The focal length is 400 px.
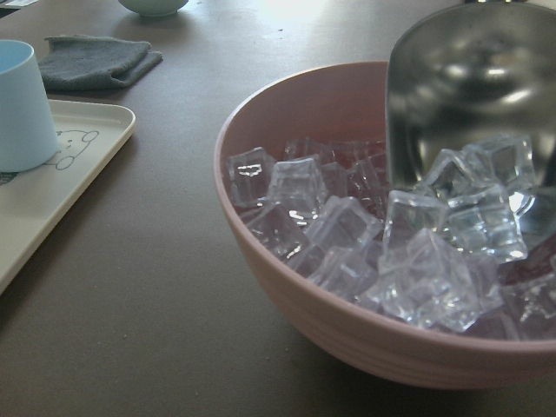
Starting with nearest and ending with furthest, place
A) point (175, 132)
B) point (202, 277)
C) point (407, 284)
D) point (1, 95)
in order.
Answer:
point (407, 284) → point (202, 277) → point (1, 95) → point (175, 132)

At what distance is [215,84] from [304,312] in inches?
14.26

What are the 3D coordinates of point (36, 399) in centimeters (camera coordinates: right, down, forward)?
(-11.9, 9.3, 19.8)

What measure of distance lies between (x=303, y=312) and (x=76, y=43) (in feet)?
1.714

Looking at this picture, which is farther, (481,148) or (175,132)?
(175,132)

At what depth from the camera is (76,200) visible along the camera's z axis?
0.297 m

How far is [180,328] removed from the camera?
0.226 metres

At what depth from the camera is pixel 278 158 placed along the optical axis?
9.49 inches

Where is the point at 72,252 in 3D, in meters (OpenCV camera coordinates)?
(-0.137, 0.028, 0.269)

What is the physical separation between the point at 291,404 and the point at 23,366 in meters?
0.141

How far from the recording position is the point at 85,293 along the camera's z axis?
0.244 meters

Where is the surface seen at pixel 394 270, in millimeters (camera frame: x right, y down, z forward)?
(45, 23, 158)

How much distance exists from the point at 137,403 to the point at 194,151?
21.5 cm

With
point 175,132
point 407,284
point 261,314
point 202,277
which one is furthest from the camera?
point 175,132

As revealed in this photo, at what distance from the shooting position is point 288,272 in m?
0.130

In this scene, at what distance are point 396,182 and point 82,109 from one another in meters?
0.323

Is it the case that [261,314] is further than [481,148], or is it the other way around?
[261,314]

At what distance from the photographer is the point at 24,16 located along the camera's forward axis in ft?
2.078

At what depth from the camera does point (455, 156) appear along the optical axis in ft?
0.634

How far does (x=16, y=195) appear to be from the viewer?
307mm

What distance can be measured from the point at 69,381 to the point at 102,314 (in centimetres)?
4.0

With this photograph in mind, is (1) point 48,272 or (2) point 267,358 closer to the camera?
(2) point 267,358

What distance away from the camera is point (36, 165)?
1.085 feet
